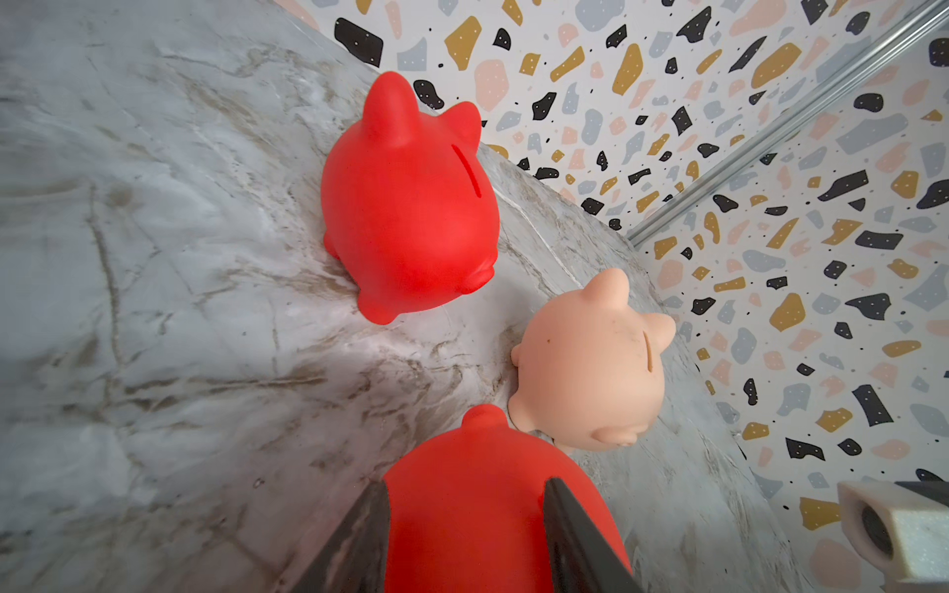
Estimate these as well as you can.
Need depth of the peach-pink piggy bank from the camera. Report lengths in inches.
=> roughly 8.5 in
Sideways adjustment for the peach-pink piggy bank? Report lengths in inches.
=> right: 3.0 in
